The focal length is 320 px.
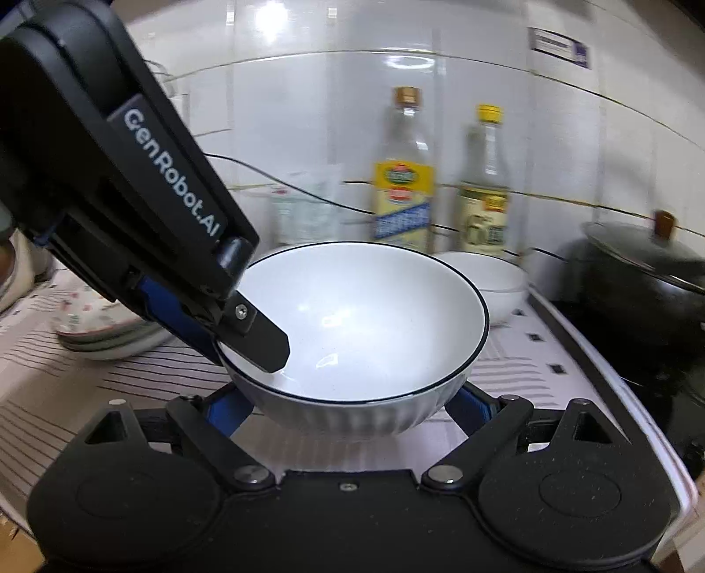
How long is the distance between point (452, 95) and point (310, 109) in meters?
0.20

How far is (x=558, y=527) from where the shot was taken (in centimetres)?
3.6

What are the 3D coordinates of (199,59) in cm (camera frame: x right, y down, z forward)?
(-22.7, -37.8, 36.0)

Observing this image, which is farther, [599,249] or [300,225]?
[300,225]

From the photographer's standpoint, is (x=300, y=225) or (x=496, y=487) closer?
(x=496, y=487)

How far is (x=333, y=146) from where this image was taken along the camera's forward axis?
0.43 m

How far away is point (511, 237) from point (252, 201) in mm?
409

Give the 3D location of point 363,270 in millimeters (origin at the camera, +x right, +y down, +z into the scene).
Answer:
(8, -18, 170)

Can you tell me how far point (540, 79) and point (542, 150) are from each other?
0.12 m

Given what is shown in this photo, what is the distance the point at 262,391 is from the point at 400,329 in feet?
0.28

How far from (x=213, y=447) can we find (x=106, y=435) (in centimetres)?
3.4

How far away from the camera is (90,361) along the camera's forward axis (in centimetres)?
26.7

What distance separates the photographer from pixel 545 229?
45.7 cm

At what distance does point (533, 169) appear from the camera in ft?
1.37

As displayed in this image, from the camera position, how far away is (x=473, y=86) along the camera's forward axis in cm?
37.1

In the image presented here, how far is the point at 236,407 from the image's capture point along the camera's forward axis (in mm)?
109

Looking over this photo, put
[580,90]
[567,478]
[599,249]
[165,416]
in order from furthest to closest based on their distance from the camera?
[580,90]
[599,249]
[165,416]
[567,478]

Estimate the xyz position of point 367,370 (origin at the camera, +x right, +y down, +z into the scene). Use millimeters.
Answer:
(10, 30, 149)

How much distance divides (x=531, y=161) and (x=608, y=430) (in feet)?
1.59

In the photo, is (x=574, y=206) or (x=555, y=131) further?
(x=574, y=206)

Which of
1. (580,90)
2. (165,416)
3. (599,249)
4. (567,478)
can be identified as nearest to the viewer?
(567,478)

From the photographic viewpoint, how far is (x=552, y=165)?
41.0 centimetres

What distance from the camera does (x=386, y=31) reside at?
0.34m
